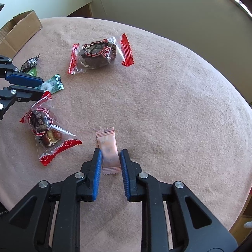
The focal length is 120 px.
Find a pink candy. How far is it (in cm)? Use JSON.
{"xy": [108, 151], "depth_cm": 12.0}
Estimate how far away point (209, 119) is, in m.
0.120
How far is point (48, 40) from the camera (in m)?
0.174
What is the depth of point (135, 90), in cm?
13.7
